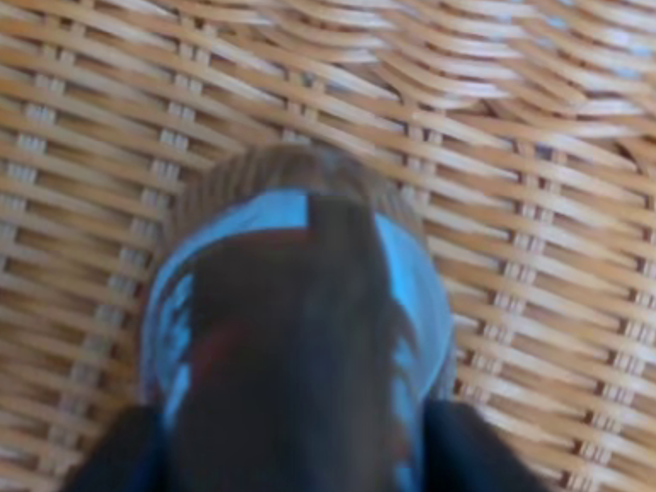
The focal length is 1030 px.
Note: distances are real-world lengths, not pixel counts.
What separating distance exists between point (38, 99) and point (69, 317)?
0.040m

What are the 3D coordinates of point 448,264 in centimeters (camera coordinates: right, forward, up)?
(2.2, 18.9, -0.3)

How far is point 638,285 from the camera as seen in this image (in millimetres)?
191

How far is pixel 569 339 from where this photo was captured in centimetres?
18.9

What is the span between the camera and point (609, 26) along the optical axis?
6.63 inches

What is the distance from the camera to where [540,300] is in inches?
7.45

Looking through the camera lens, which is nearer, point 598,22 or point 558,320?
point 598,22

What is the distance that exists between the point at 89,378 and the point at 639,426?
0.103 metres

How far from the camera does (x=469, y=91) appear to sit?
188mm

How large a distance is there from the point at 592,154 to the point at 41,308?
10.4 cm

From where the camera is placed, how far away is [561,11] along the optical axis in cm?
16.9

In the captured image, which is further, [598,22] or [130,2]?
[130,2]

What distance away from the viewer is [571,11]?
0.168 meters

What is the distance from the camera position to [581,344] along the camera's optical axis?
0.622 feet

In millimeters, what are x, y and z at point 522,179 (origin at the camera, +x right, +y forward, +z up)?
(35, 192, 12)

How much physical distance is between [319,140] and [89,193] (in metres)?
0.043

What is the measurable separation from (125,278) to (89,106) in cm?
3.2

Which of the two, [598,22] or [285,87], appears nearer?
[598,22]

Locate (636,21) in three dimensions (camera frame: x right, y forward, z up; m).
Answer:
(0.048, 0.165, 0.035)

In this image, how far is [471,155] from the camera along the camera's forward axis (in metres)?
0.192
